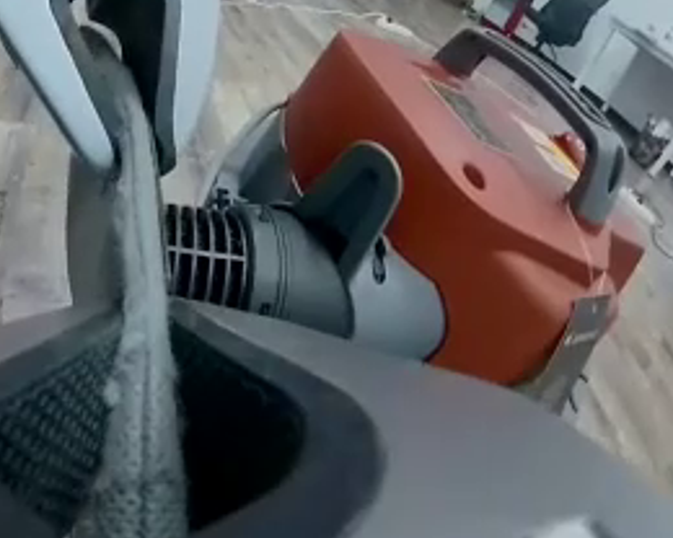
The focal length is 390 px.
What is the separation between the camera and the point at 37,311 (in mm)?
428

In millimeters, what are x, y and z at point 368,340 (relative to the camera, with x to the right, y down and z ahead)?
(14, 30, 186)

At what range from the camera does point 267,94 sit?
1.008 metres

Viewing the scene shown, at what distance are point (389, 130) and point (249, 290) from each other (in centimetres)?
10.6

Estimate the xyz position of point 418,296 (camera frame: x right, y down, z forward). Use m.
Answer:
(0.036, 0.012, 0.193)

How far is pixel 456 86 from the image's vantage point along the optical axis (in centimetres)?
28.1

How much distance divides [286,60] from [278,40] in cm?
17.3

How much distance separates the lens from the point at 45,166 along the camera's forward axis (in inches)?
20.61

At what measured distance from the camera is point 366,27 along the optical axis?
6.330 ft

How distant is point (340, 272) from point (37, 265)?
492 millimetres

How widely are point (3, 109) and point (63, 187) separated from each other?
0.796 ft

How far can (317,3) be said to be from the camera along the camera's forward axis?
1.846 meters

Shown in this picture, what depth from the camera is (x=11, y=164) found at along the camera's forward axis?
484 mm

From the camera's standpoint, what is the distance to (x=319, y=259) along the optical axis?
0.534ft

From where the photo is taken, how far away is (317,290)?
0.163 meters

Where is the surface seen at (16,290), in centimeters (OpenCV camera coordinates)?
(-40.2, 6.3, 42.0)

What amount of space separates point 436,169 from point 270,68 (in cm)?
112.1
